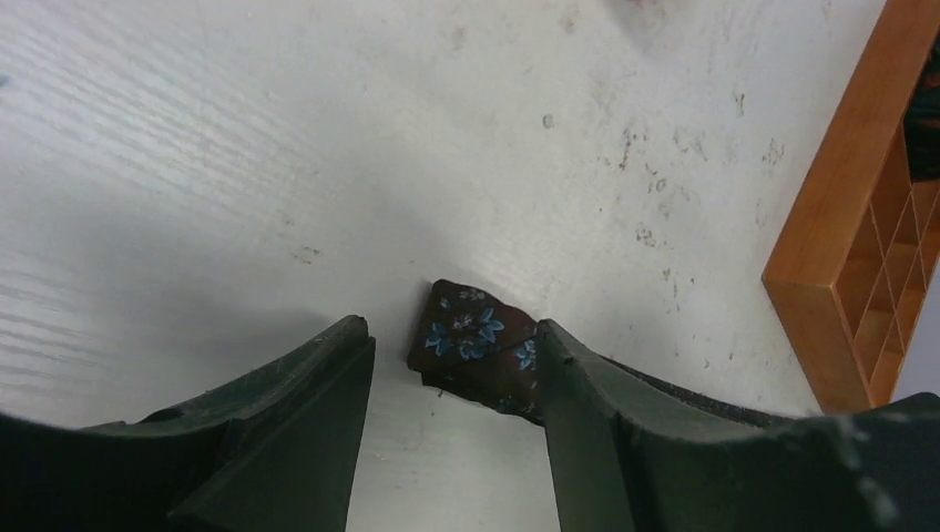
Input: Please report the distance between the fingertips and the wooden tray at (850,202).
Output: Around 15.1 in to the wooden tray at (850,202).
